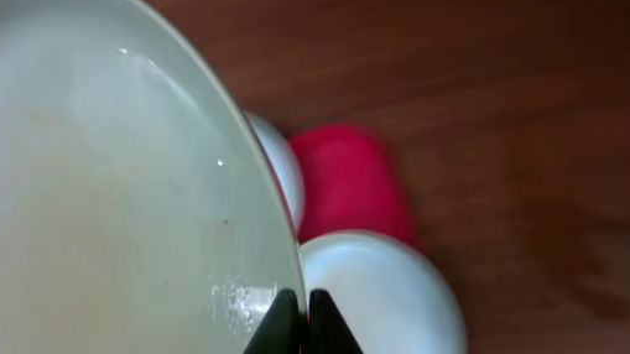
range to the spot at column 454, row 172 (centimetres): 40.3
the spot at column 390, row 222 camera range (centimetres): 40.5
the spot at column 407, row 293 depth from viewpoint (centimetres): 38.1
the spot at column 464, row 267 depth estimate (centimetres): 38.6
